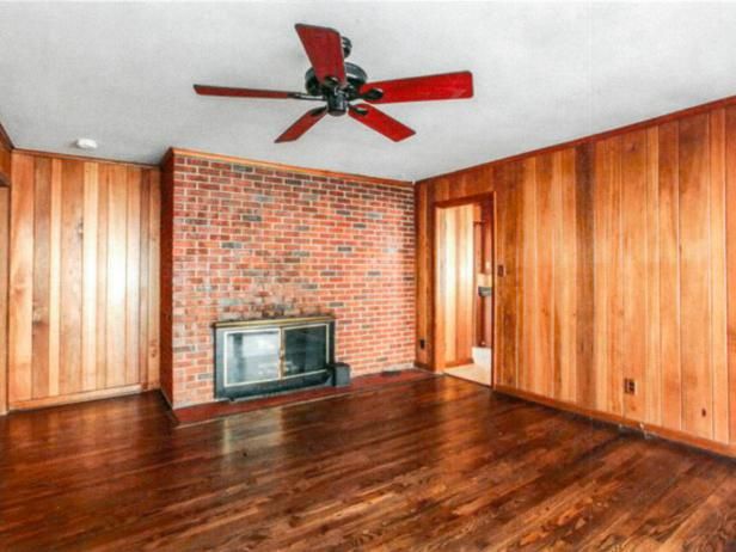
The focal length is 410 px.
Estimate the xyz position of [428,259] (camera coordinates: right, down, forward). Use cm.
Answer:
(75, -20, 508)

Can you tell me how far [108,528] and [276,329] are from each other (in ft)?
7.25

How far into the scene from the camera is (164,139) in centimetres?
337

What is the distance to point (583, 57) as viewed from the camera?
210cm

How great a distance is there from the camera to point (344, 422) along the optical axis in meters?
3.32

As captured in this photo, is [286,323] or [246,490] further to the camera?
[286,323]

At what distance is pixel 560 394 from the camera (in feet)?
11.8

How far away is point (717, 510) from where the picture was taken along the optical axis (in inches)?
82.5

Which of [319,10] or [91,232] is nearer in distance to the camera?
[319,10]

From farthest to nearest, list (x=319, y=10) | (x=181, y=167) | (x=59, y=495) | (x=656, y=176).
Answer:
(x=181, y=167) > (x=656, y=176) > (x=59, y=495) > (x=319, y=10)

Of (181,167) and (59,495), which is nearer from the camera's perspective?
(59,495)

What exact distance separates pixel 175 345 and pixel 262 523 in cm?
211

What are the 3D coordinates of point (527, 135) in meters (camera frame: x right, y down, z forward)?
(1.29, -1.14, 3.32)

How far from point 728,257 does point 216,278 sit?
394cm

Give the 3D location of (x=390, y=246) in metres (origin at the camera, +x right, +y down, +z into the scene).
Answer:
(0.27, -0.36, 5.01)

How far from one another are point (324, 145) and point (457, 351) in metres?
3.19

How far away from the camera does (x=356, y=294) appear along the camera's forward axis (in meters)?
4.73

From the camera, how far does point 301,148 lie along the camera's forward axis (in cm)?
365

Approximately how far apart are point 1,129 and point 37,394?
7.52 feet

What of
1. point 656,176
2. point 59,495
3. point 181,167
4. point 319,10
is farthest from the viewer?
point 181,167

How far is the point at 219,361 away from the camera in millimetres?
3793

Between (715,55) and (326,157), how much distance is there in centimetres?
284

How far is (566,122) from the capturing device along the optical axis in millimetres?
3027
